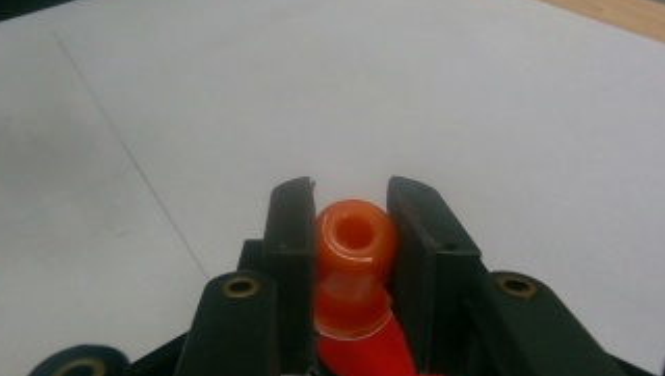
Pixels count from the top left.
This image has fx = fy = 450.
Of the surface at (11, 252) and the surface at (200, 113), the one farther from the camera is the surface at (200, 113).
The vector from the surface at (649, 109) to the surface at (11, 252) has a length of 31.6 centimetres.
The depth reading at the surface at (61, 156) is 23.6 centimetres.
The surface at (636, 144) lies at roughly 22.1 centimetres from the camera.
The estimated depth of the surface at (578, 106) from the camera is 24.4 centimetres.
